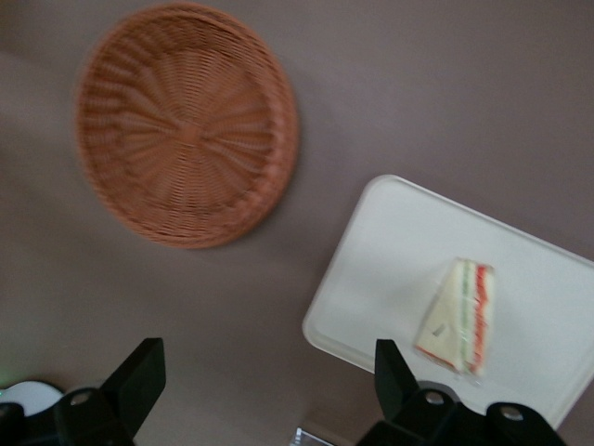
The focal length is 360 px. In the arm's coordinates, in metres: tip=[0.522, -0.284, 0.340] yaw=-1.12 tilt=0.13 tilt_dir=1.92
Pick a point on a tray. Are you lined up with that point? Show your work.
Tray: pixel (389, 252)
Spot straight below the gripper: (322, 228)
Offset right in the picture ≈ 0.091 m
Offset up in the picture ≈ -0.032 m
Picture right, in the arm's axes = (cos(yaw), sin(yaw)) = (cos(-1.12), sin(-1.12)) = (0.436, -0.900)
Picture up, in the arm's axes = (-sin(yaw), cos(yaw)) = (0.900, 0.436)
Move = offset right × picture right + offset up × picture up = 0.091 × (0.436, -0.900) + (-0.032) × (0.900, 0.436) = (0.011, -0.096) m
New position = tip + move = (0.522, -0.284) + (0.011, -0.096) = (0.533, -0.380) m
Length of the move = √(0.011² + (-0.096)²) = 0.097 m
Lined up (within 0.02 m)? 0.097 ≥ 0.02, so no
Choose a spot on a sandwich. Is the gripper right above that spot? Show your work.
Sandwich: pixel (457, 315)
Spot straight below the gripper: (322, 228)
Offset right in the picture ≈ 0.184 m
Offset up in the picture ≈ -0.119 m
Picture right, in the arm's axes = (cos(yaw), sin(yaw)) = (cos(-1.12), sin(-1.12)) = (0.436, -0.900)
Picture up, in the arm's axes = (-sin(yaw), cos(yaw)) = (0.900, 0.436)
Move = offset right × picture right + offset up × picture up = 0.184 × (0.436, -0.900) + (-0.119) × (0.900, 0.436) = (-0.027, -0.217) m
New position = tip + move = (0.522, -0.284) + (-0.027, -0.217) = (0.495, -0.501) m
Length of the move = √((-0.027)² + (-0.217)²) = 0.219 m
Lined up (within 0.02 m)? 0.219 ≥ 0.02, so no
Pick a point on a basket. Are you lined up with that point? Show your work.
Basket: pixel (187, 126)
Spot straight below the gripper: (322, 228)
Offset right in the picture ≈ -0.180 m
Offset up in the picture ≈ 0.139 m
Picture right, in the arm's axes = (cos(yaw), sin(yaw)) = (cos(-1.12), sin(-1.12)) = (0.436, -0.900)
Picture up, in the arm's axes = (-sin(yaw), cos(yaw)) = (0.900, 0.436)
Move = offset right × picture right + offset up × picture up = -0.180 × (0.436, -0.900) + 0.139 × (0.900, 0.436) = (0.047, 0.223) m
New position = tip + move = (0.522, -0.284) + (0.047, 0.223) = (0.569, -0.061) m
Length of the move = √(0.047² + 0.223²) = 0.228 m
Lined up (within 0.02 m)? 0.228 ≥ 0.02, so no
